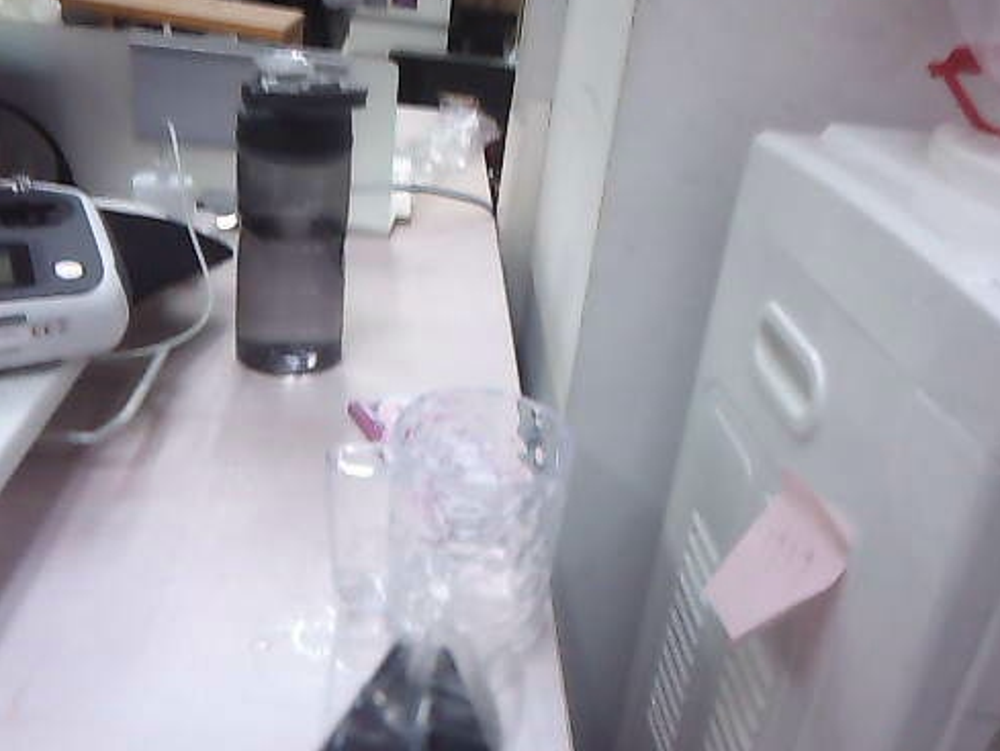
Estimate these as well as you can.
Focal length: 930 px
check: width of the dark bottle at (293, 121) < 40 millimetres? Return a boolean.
False
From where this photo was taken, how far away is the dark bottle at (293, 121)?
About 56.0 centimetres.
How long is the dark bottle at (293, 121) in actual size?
It's 20.8 centimetres long.
